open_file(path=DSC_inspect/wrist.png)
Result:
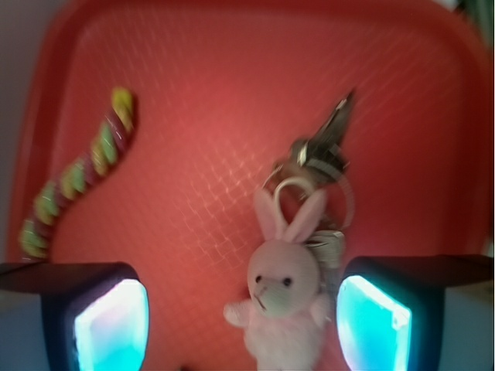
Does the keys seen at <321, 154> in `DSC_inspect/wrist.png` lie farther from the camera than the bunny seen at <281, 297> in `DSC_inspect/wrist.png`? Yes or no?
yes

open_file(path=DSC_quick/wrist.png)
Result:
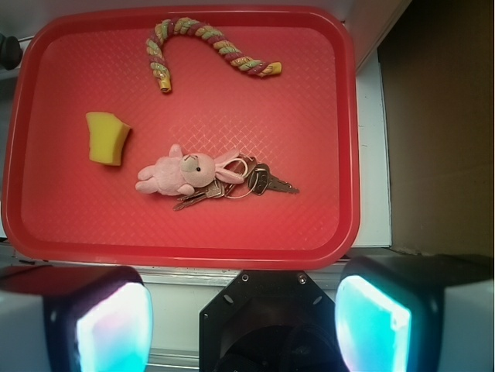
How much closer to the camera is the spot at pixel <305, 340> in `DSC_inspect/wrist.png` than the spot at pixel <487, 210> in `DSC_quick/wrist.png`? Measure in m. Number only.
0.047

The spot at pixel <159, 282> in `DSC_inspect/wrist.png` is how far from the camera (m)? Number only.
0.171

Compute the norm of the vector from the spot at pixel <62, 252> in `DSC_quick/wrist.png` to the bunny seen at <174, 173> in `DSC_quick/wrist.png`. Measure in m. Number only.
0.163

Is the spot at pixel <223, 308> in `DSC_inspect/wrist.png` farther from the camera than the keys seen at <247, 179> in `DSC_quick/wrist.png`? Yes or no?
no

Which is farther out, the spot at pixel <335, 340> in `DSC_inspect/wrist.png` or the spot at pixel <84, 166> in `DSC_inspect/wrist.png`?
spot at pixel <84, 166> in `DSC_inspect/wrist.png`

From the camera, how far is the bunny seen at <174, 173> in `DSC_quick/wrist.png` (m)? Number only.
0.268

